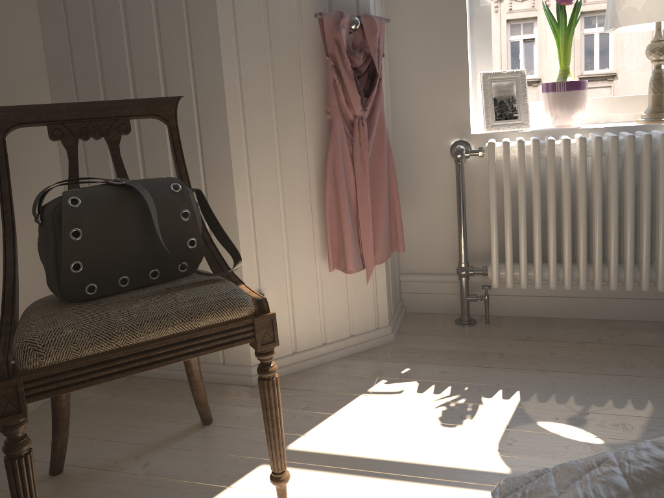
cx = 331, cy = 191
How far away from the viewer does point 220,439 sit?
149 cm

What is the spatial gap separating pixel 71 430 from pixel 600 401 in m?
1.45

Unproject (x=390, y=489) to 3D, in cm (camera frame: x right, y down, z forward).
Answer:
(13, 65, 125)

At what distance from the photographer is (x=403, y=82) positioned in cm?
215

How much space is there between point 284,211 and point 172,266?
590mm

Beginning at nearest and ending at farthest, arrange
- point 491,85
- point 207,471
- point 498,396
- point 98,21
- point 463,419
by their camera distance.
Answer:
point 207,471, point 463,419, point 498,396, point 98,21, point 491,85

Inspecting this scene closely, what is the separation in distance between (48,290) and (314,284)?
832 mm

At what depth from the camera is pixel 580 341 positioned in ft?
6.27

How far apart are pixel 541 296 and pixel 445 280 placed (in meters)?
0.35

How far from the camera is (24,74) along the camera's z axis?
5.64 ft

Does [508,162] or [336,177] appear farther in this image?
[508,162]

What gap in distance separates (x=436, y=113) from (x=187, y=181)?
40.6 inches

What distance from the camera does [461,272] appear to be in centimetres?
208

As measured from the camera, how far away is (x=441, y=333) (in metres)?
2.05

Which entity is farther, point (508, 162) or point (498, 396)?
point (508, 162)

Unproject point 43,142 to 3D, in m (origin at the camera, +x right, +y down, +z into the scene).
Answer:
(-0.90, -0.15, 1.79)

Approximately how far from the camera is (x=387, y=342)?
200cm

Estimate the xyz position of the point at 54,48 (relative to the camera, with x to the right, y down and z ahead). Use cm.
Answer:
(-86, -45, 178)

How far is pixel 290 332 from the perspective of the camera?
1.83 metres

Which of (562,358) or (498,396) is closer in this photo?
(498,396)

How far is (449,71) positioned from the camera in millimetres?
2093

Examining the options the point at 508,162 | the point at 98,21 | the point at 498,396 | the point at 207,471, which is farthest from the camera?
the point at 508,162

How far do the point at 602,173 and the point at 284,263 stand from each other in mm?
1154
